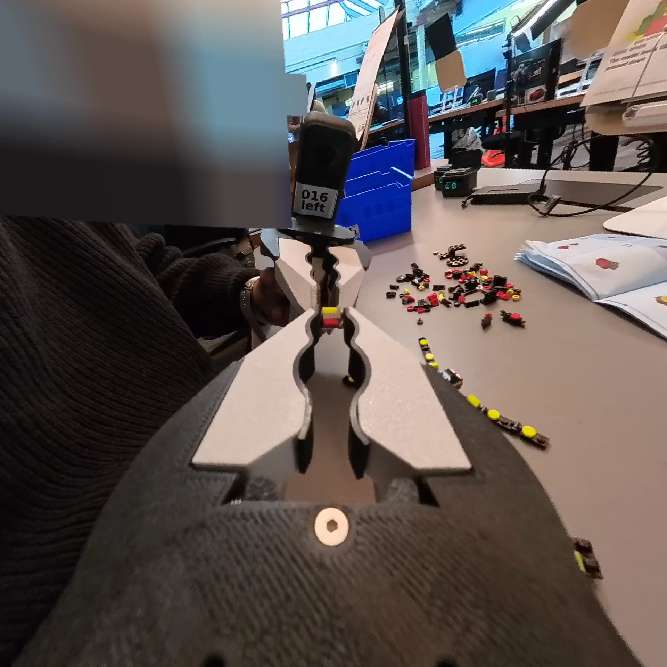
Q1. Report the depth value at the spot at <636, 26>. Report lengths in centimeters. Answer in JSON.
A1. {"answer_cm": 32.1}

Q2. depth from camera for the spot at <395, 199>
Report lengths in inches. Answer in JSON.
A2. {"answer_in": 22.2}

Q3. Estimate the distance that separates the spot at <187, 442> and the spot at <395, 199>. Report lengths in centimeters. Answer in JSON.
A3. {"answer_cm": 59.9}

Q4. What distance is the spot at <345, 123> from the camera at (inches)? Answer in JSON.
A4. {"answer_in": 8.7}

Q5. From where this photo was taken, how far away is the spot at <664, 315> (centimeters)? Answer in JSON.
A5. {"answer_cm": 25.2}

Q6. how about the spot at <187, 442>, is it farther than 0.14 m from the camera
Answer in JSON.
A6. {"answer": false}

